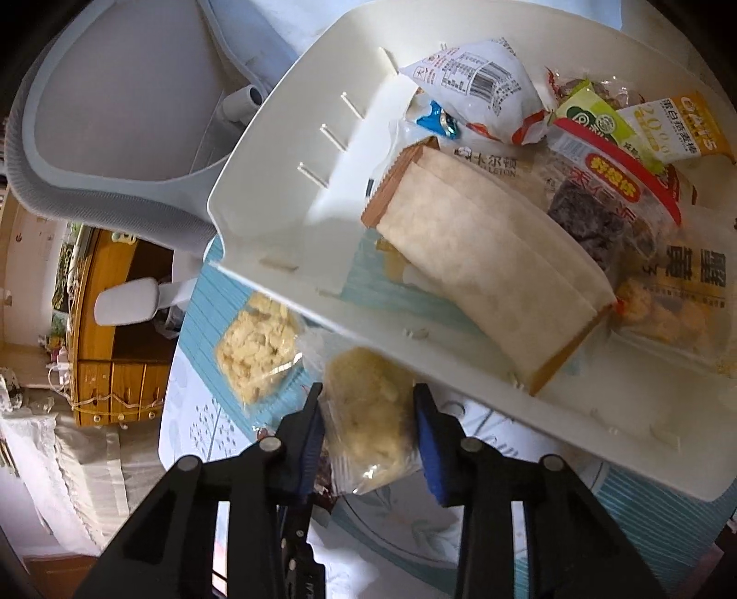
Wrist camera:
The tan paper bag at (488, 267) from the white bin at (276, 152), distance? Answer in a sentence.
The distance of the tan paper bag at (488, 267) from the white bin at (276, 152) is about 15.4 centimetres.
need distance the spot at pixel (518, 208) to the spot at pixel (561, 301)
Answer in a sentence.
The spot at pixel (518, 208) and the spot at pixel (561, 301) sit about 4.2 centimetres from each other.
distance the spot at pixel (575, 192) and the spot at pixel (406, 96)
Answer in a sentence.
The spot at pixel (406, 96) lies at a distance from the spot at pixel (575, 192) of about 17.9 centimetres.
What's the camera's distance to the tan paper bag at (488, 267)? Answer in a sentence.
From where the picture was taken, the tan paper bag at (488, 267) is about 11.2 centimetres away.
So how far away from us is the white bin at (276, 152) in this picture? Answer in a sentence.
The white bin at (276, 152) sits 16.1 centimetres from the camera.
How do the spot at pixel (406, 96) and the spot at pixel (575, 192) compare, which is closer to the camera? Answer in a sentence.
The nearer to the camera, of the spot at pixel (406, 96) and the spot at pixel (575, 192), is the spot at pixel (575, 192).
